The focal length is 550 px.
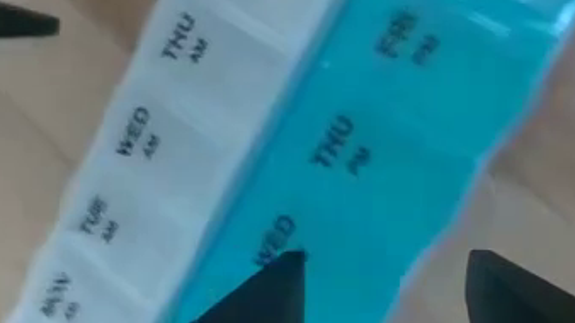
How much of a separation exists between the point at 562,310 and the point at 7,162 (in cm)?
20.6

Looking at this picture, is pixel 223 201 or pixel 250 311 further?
pixel 223 201

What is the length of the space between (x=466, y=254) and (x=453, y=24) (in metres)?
0.064

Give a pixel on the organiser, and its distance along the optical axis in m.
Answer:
(351, 191), 0.123 m

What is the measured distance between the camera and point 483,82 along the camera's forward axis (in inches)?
4.34

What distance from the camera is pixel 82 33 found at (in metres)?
0.202

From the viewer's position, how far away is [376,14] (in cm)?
11.9

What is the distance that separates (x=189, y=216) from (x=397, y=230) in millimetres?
53

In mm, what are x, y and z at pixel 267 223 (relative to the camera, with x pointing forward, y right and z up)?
(132, -4, -15)

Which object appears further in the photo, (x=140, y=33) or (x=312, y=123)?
(x=140, y=33)

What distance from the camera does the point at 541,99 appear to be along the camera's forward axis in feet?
0.445

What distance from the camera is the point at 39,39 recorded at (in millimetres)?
212

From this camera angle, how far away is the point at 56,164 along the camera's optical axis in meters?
0.208

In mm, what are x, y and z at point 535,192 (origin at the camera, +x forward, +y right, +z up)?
(137, 64, -8)

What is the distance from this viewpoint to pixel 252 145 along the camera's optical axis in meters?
0.133

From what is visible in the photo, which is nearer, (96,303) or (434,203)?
(434,203)

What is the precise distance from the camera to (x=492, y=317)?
88mm

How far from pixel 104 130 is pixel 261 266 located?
5.7 cm
